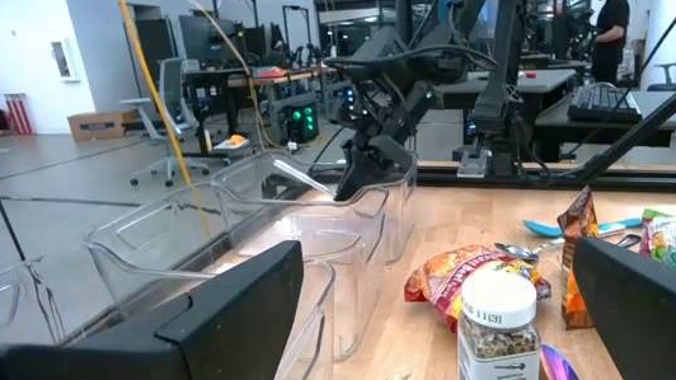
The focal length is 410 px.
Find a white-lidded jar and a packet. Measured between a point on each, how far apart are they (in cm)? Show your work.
White-lidded jar: at (500, 339), depth: about 23.9 cm
Packet: at (437, 277), depth: about 40.9 cm
Gap in the image plane: about 2.0 cm
Depth gap = 40.9 - 23.9 = 17.0 cm
Straight-line distance = sqrt(gap in the image plane^2 + depth gap^2) = sqrt(2.0^2 + 17.0^2) = 17.1 cm
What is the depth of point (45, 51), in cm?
506.6
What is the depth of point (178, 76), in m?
3.542
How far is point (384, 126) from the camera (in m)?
0.555
